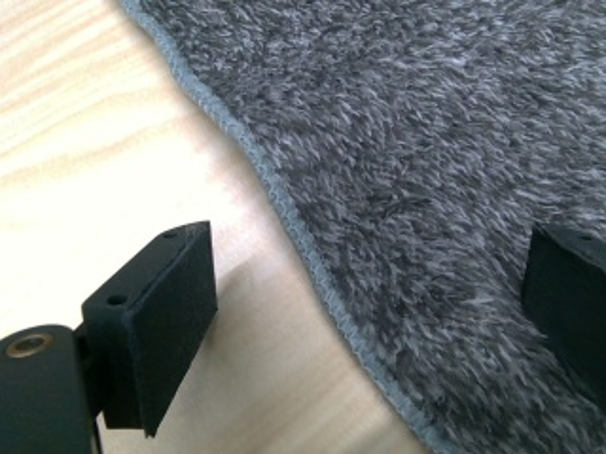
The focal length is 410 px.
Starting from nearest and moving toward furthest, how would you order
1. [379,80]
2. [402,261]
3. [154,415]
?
[154,415]
[402,261]
[379,80]

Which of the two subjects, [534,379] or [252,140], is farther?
[252,140]

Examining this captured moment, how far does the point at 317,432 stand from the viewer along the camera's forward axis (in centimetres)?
9.2

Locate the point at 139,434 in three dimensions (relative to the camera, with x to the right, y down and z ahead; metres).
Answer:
(-0.034, 0.044, 0.089)

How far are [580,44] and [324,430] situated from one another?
0.435 ft

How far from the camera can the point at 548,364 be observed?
8.0 centimetres

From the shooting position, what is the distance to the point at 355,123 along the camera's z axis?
0.349ft

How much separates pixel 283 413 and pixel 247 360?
0.015 m

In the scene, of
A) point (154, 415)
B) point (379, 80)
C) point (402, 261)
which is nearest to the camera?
point (154, 415)

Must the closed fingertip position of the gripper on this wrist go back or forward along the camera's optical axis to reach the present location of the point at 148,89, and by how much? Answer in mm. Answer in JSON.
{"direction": "forward", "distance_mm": 22}

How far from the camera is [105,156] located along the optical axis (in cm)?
12.5

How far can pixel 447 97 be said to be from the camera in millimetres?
111

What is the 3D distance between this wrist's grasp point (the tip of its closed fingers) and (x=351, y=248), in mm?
20

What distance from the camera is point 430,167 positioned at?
100 millimetres

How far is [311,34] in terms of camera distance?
0.411 feet

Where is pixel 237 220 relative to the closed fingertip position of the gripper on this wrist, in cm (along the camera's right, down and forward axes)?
(-3.6, -0.8, 0.3)

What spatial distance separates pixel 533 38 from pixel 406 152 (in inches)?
2.48

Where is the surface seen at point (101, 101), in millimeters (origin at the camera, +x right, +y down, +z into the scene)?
(-63, -40, 133)

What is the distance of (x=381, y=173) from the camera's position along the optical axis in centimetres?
10.0

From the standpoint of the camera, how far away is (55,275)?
0.112 metres

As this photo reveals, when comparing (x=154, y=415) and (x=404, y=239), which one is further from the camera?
(x=404, y=239)

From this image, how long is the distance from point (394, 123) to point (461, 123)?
0.70 inches

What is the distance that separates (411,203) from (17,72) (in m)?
0.135

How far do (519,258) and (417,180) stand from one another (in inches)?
1.17

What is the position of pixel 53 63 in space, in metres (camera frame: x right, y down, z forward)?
(-0.082, -0.054, 0.141)

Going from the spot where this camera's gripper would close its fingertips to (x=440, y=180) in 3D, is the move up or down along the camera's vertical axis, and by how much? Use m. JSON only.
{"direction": "up", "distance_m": 0.018}

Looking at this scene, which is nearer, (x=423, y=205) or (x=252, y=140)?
(x=423, y=205)
